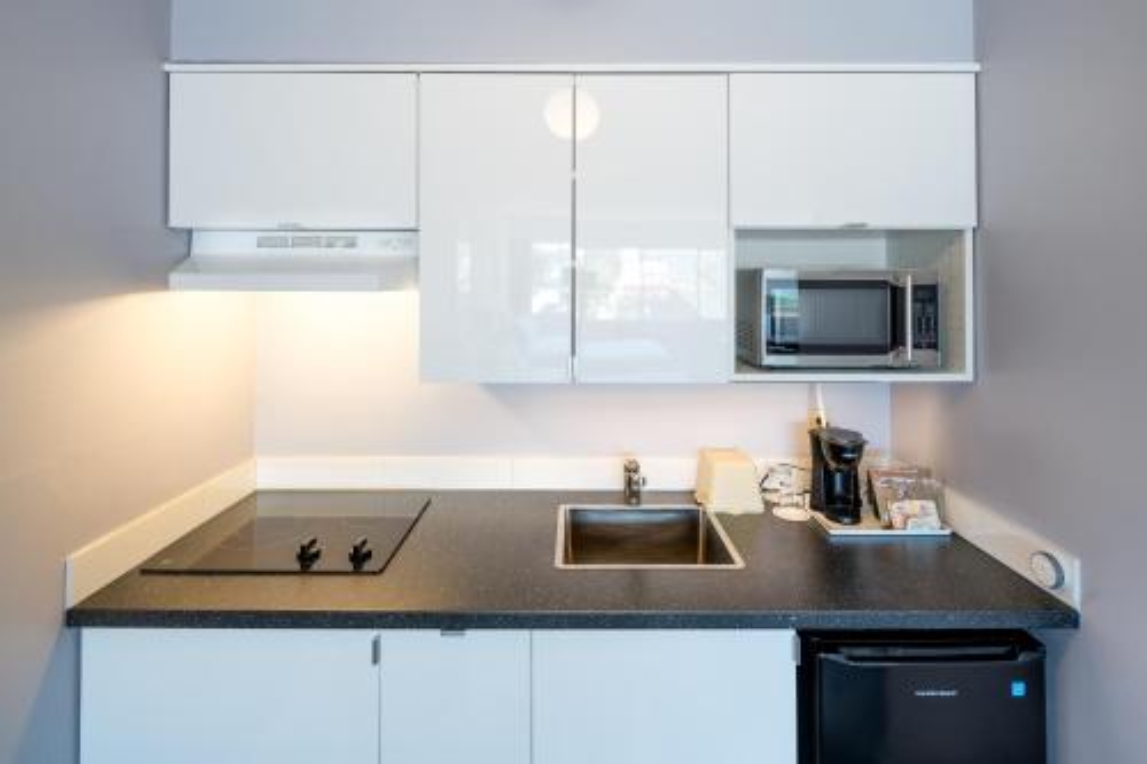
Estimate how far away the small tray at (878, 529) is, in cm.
172.0
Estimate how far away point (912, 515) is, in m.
1.74
